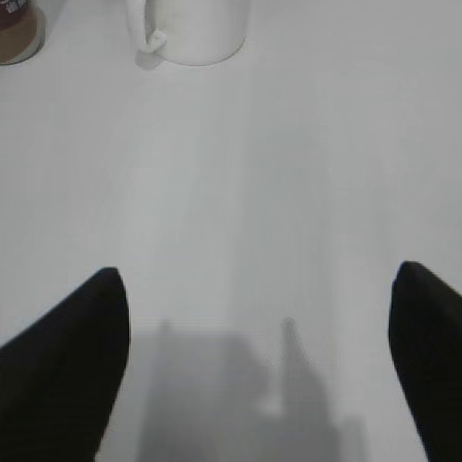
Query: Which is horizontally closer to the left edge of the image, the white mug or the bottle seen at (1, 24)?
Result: the bottle
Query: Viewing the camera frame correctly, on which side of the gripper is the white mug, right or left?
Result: left
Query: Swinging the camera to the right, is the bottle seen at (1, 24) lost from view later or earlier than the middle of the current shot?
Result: earlier
